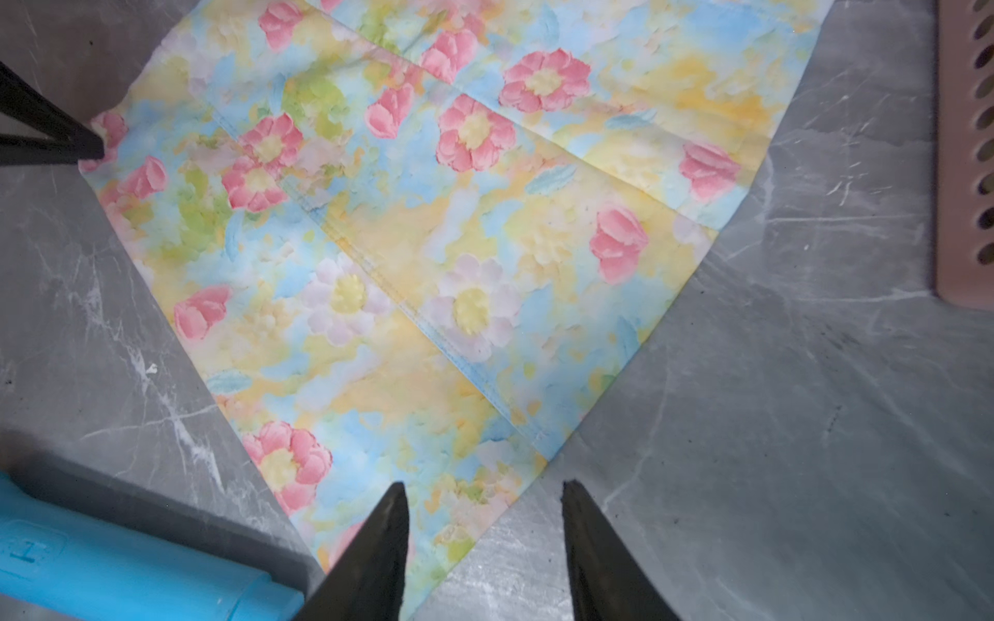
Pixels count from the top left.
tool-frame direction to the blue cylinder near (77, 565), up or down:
down
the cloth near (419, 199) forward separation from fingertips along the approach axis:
0.149 metres
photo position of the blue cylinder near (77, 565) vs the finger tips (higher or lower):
lower
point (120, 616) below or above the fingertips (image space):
below
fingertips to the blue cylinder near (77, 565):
0.215 metres
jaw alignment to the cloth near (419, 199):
left: 0.036 metres, then up: 0.045 metres
